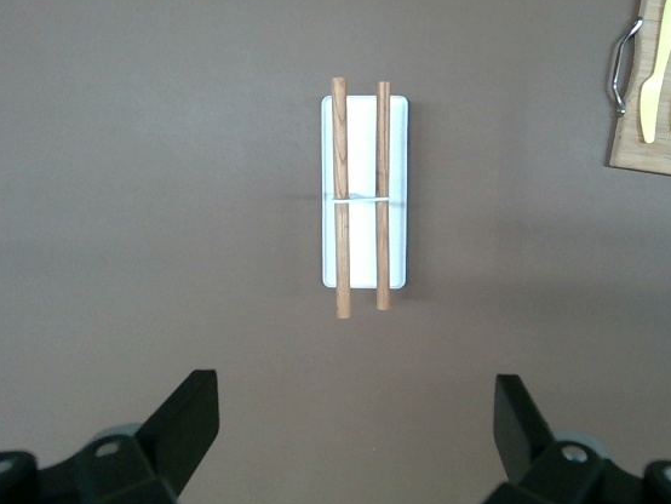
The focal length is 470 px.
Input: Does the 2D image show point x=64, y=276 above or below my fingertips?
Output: above
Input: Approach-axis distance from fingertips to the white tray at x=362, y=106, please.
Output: approximately 41.1 cm
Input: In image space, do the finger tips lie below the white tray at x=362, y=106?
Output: yes
